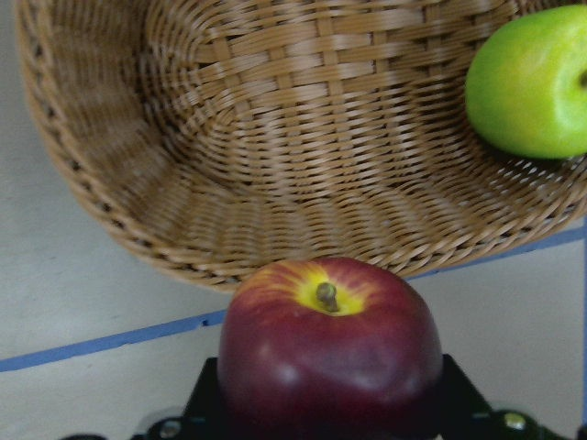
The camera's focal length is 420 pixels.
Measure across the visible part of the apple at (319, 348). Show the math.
Real size ≈ 6.8 cm
Edges: (219, 348), (440, 348)
Size in the image = 440 − 219 = 221 px
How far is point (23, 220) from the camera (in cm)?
26.9
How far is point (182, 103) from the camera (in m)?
0.256
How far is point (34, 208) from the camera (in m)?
0.268
